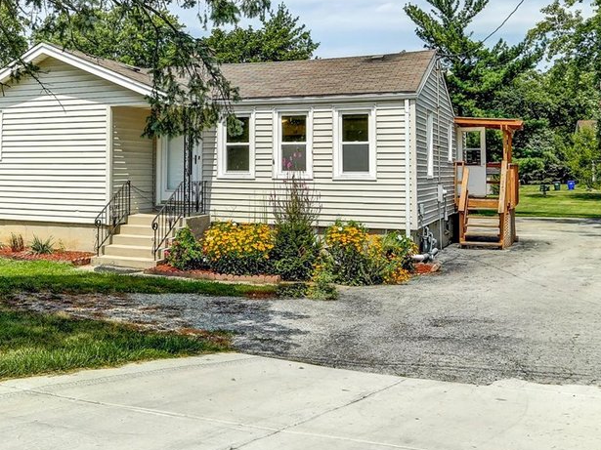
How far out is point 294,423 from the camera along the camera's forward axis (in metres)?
5.88

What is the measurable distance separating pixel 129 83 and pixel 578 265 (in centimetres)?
1060

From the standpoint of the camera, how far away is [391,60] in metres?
17.7

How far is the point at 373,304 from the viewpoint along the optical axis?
40.4ft

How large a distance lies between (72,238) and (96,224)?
0.93m

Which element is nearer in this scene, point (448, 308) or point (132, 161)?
point (448, 308)

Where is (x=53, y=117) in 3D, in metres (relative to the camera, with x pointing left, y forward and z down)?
(5.94, 17.12, -2.56)

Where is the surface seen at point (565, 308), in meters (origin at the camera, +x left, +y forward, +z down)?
(-3.92, 12.11, 1.18)

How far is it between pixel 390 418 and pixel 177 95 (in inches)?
194

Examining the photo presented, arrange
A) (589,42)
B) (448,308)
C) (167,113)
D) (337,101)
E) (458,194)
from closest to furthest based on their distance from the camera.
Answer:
(167,113) → (448,308) → (337,101) → (458,194) → (589,42)

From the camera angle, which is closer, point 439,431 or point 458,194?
point 439,431

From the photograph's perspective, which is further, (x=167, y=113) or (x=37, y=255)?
(x=37, y=255)

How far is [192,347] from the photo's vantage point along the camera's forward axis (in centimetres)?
852

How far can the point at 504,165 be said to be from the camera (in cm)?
2059

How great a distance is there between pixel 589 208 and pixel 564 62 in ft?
38.4

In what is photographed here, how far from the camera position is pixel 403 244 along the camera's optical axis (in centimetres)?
1548

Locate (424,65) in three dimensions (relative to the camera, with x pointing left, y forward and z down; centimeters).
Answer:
(-274, 1683, -362)

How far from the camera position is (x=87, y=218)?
16956 mm

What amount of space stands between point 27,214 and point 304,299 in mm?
8405

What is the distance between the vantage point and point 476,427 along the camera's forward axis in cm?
610

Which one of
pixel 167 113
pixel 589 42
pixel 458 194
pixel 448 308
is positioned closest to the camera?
pixel 167 113

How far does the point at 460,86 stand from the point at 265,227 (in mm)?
17445

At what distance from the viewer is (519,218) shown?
3291cm
